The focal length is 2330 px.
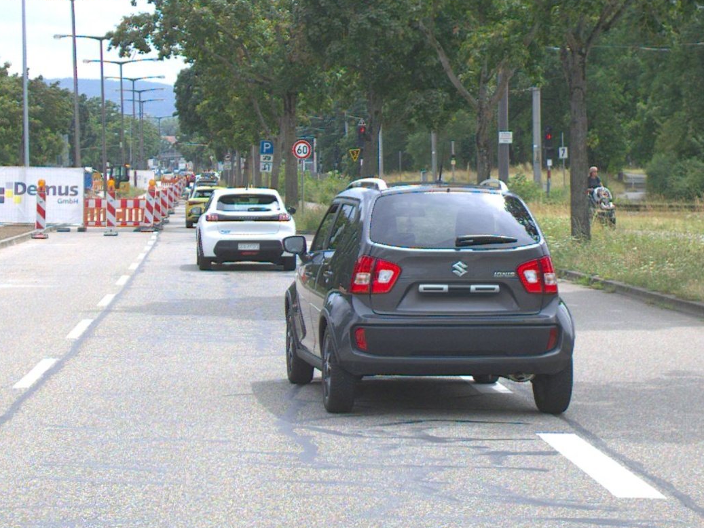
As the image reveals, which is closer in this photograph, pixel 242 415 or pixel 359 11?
pixel 242 415

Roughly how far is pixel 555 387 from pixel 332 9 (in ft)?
169

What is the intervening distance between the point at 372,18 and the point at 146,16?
616 inches

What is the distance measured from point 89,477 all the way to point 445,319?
317 cm

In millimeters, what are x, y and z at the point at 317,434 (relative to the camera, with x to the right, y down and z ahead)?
(-214, 1041, 14316)

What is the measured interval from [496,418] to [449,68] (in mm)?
50897

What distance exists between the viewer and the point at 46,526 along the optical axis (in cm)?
1036

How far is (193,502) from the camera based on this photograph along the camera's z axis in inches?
442

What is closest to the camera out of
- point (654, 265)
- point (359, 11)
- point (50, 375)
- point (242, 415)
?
point (242, 415)

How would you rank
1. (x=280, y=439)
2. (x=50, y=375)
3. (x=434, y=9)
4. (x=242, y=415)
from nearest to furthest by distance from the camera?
(x=280, y=439), (x=242, y=415), (x=50, y=375), (x=434, y=9)

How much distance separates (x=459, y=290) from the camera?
1462 centimetres

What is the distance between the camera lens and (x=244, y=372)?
19.0 meters

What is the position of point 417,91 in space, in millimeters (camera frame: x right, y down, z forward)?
(1861, -4884, 66615)

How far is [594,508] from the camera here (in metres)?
11.1

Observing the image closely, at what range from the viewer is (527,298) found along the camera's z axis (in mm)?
14740

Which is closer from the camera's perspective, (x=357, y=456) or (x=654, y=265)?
(x=357, y=456)

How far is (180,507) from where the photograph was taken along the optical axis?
1095 centimetres

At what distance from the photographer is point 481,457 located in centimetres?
1309

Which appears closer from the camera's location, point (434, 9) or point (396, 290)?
point (396, 290)

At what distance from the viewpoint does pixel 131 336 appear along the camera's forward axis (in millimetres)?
23293

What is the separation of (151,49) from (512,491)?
6876cm

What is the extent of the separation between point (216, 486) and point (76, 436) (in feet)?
8.54

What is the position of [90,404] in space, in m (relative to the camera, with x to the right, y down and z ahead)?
(-1.82, 0.97, 16.11)
